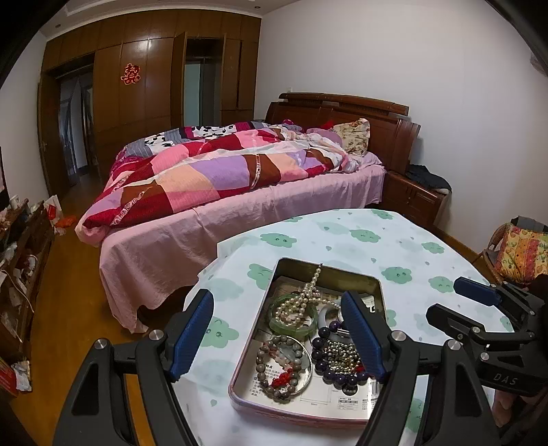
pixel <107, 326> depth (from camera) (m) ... 0.734
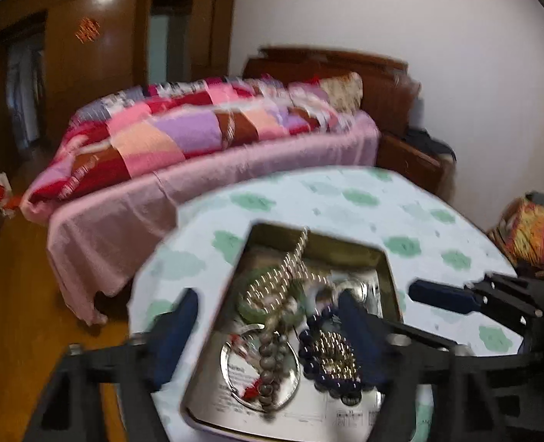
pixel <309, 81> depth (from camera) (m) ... 1.777
